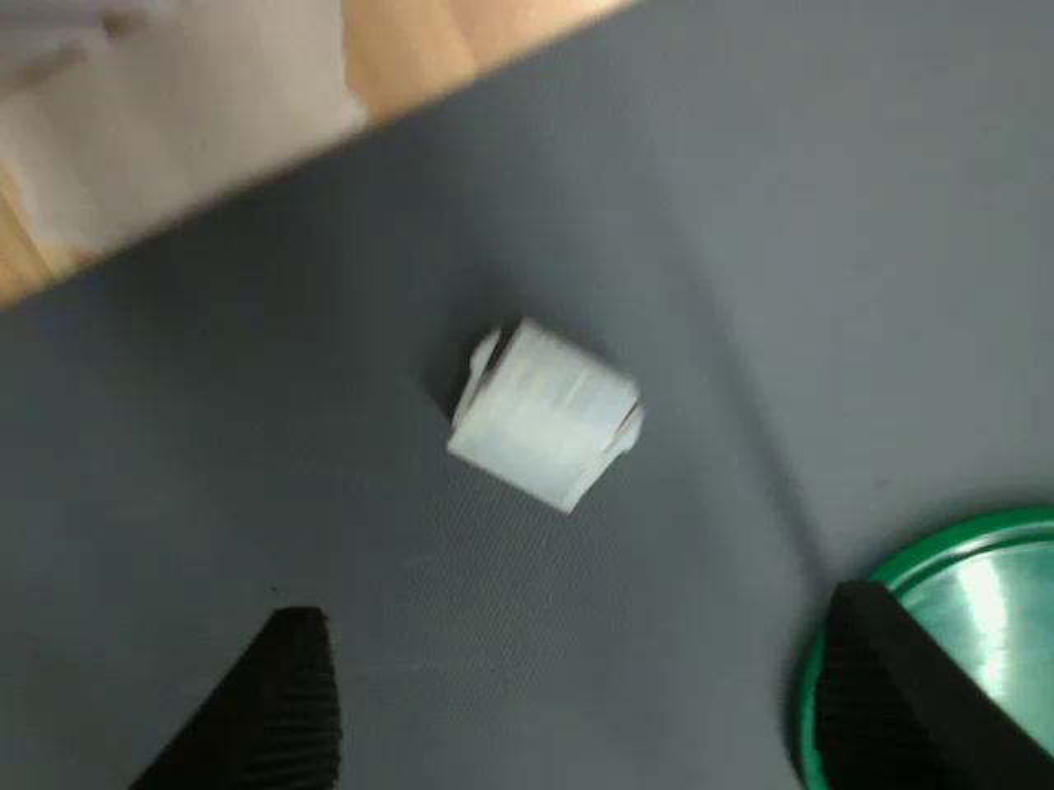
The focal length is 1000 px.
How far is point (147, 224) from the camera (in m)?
0.171
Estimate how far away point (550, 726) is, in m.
0.200
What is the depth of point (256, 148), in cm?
16.7
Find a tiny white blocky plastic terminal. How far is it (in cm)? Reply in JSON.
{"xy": [544, 412], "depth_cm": 16.4}
